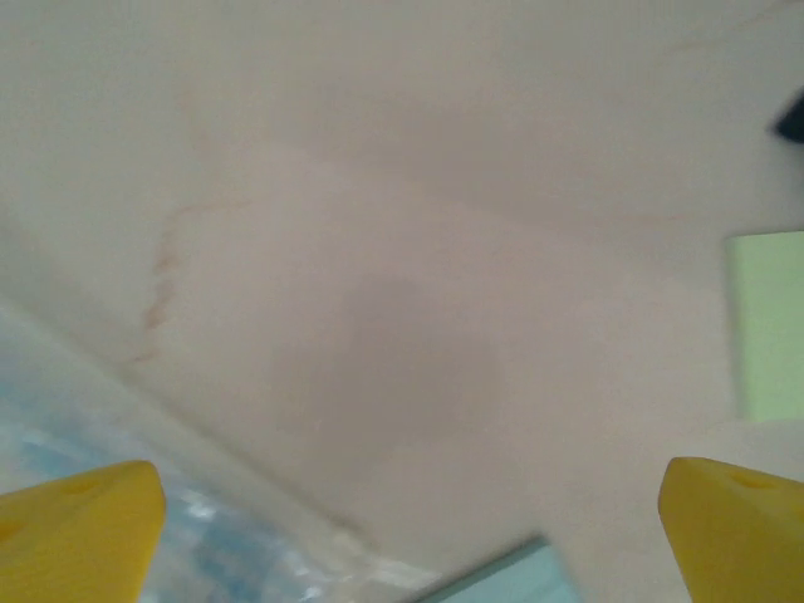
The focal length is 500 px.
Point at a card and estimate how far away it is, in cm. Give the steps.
Pixel: (766, 325)
Edge pixels: (765, 234), (765, 420)
Apparent size = 420 − 234 = 186 px
True size ≈ 7.8 cm
Depth = focal length × true size ÷ apparent size = 500 × 7.8 ÷ 186 = 21.0 cm
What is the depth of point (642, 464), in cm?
20.3
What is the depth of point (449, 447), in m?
0.200
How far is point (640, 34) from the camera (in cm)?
20.4
